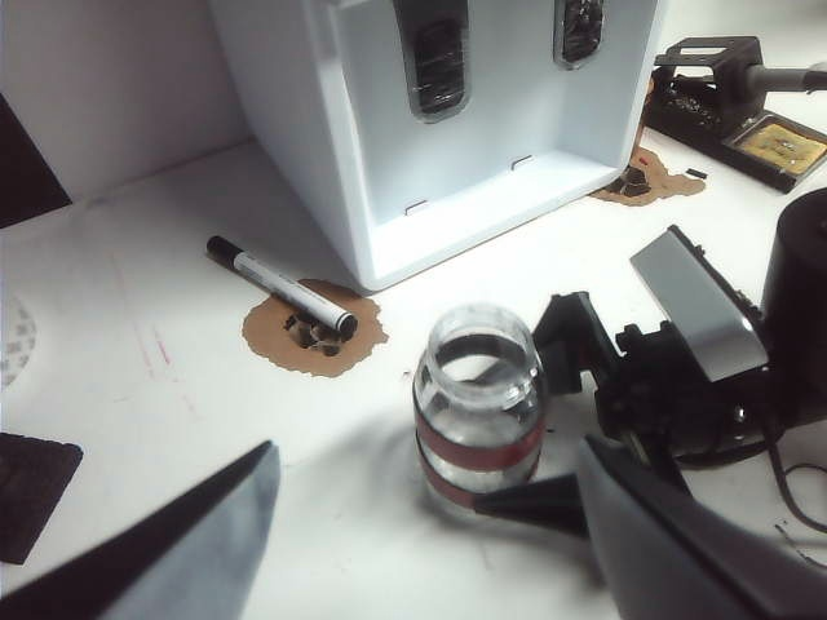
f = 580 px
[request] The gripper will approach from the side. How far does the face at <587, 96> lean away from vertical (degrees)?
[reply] 3
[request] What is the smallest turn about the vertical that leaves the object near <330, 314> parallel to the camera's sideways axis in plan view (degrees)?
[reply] 37
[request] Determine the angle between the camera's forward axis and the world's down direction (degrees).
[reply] 38
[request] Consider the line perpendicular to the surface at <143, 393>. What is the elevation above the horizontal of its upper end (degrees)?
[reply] 90
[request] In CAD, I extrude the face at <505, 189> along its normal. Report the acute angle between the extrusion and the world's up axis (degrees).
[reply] 3
